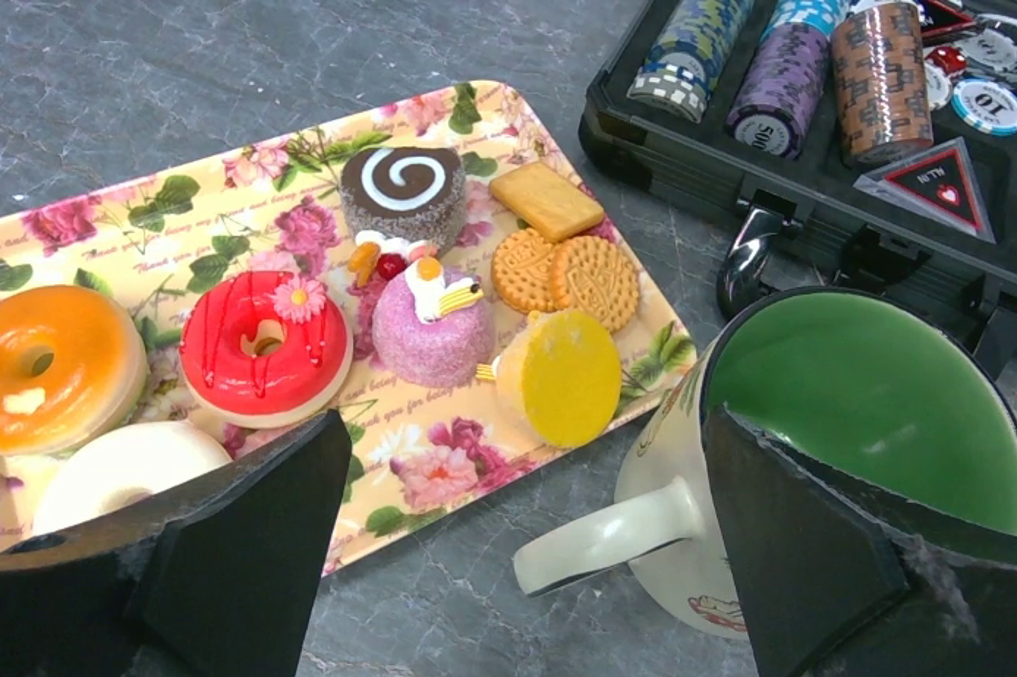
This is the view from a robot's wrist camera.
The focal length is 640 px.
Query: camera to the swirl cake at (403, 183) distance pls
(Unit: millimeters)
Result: The swirl cake at (403, 183) sits about 291 millimeters away.
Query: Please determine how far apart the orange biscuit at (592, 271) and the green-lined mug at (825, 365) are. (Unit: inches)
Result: Roughly 4.3 inches in a straight line.
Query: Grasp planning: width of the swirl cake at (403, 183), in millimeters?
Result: Probably around 56 millimeters.
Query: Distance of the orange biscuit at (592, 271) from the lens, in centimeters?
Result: It's 29.6 centimeters away.
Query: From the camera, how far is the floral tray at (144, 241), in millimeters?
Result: The floral tray at (144, 241) sits about 304 millimeters away.
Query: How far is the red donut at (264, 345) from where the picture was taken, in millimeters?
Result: 270 millimeters from the camera.
